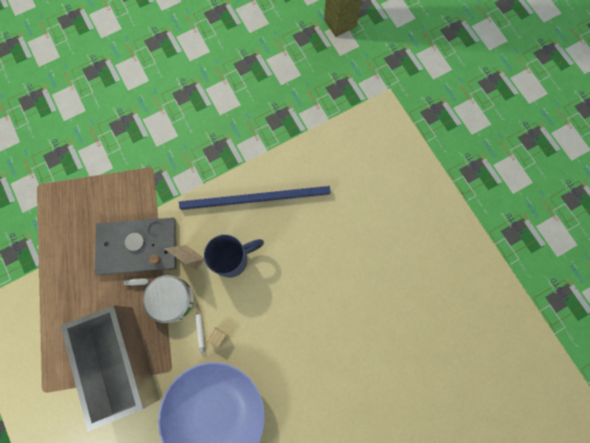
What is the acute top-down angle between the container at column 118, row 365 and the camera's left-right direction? 69 degrees
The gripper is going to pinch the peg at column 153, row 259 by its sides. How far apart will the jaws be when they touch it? 1.7 cm
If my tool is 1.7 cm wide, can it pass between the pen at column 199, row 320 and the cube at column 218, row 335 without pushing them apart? nope
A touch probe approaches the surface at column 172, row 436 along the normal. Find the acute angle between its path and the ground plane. 41 degrees
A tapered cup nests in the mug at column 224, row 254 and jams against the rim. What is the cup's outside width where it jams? 6.7 cm
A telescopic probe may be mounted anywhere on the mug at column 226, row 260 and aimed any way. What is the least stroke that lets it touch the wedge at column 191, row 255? 1.7 cm
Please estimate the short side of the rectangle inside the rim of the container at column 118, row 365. 7.3 cm
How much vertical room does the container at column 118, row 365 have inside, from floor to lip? 7.9 cm
